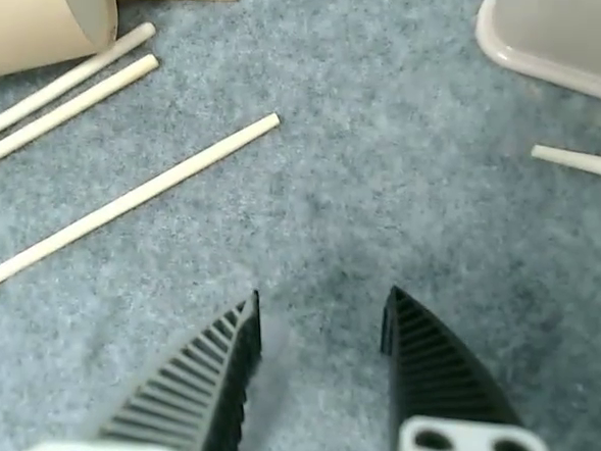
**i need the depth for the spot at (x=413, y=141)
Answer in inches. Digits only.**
6.3

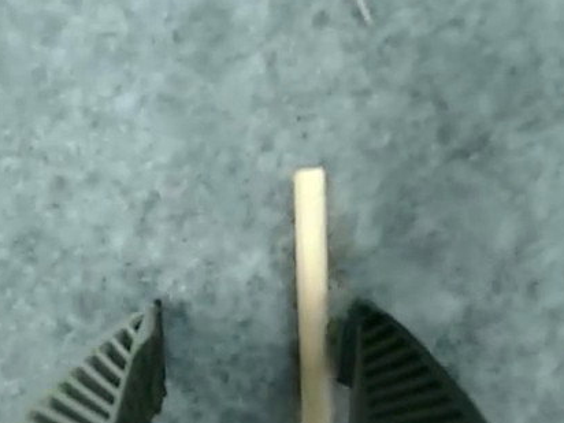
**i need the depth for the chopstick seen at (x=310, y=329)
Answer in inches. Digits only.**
5.5

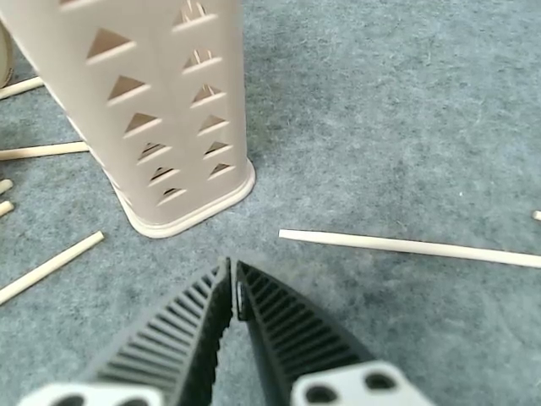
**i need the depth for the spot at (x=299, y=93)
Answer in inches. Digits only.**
8.6

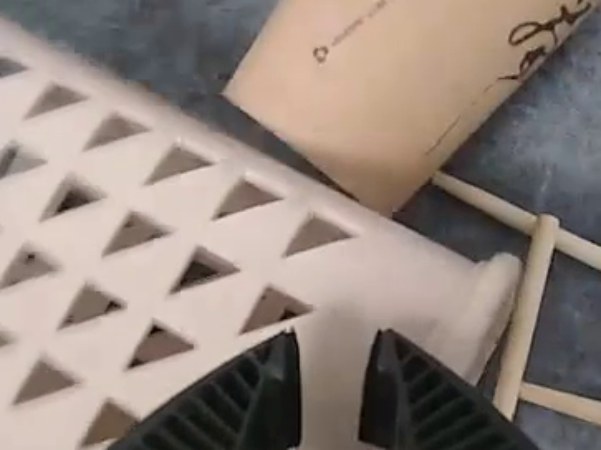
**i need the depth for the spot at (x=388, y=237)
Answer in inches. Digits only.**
6.3

